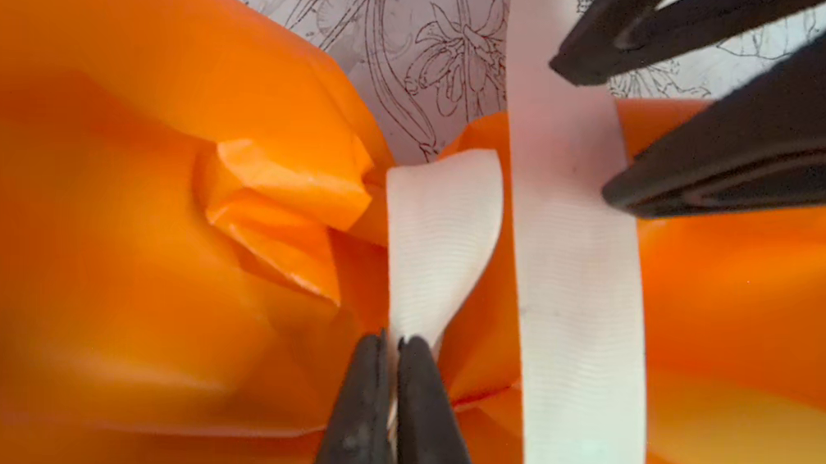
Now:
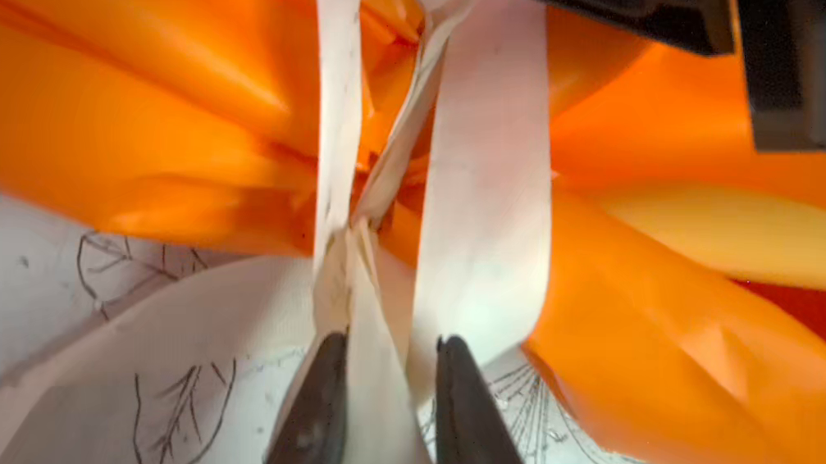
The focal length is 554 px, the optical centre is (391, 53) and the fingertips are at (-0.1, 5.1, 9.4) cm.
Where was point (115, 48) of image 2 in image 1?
[60, 412]
